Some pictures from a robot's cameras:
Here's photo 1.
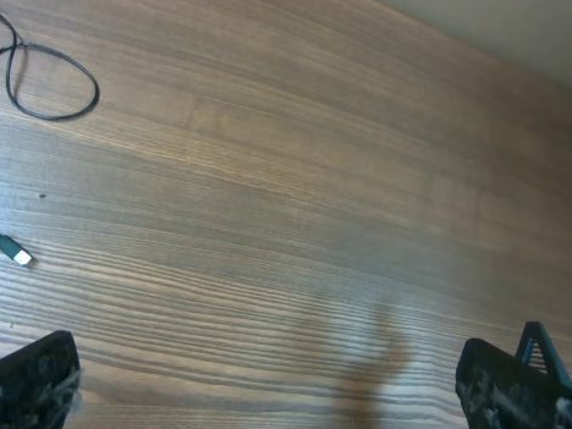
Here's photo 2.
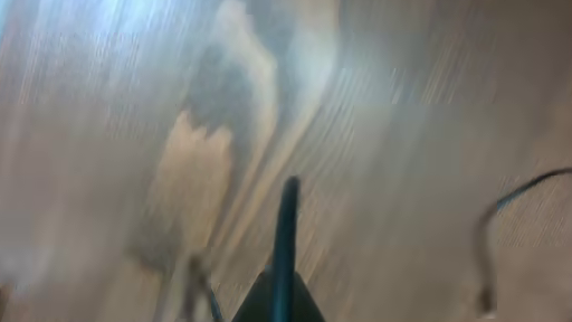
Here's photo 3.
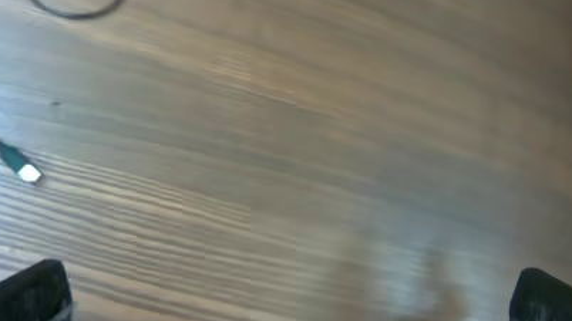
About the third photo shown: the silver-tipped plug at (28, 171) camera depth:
416 mm
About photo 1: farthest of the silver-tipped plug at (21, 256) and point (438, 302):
point (438, 302)
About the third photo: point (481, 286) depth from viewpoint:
562 mm
